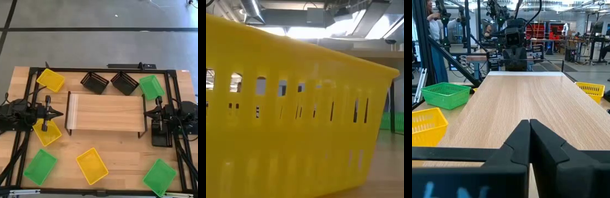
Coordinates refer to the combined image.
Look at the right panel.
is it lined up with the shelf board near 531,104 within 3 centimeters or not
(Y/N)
N
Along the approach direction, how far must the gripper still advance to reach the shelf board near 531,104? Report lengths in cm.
about 14.5 centimeters
